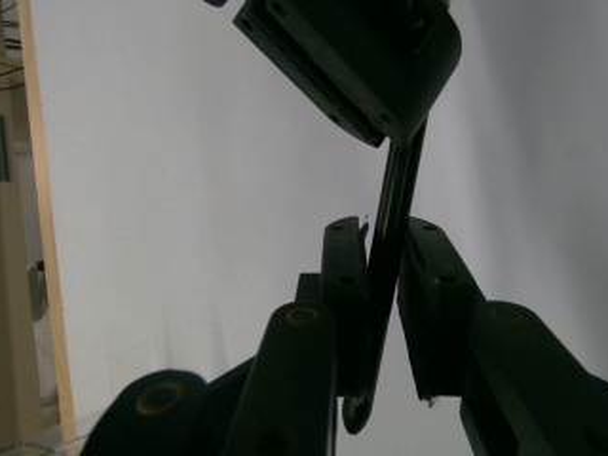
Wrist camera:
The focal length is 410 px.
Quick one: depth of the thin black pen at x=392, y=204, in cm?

8.2 cm.

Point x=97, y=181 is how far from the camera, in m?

0.353 m.

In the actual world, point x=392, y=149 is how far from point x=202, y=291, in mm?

206 mm.

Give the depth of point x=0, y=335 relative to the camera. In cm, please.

124.1 cm.

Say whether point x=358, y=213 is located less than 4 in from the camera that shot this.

No.

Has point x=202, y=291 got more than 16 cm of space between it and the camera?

Yes.

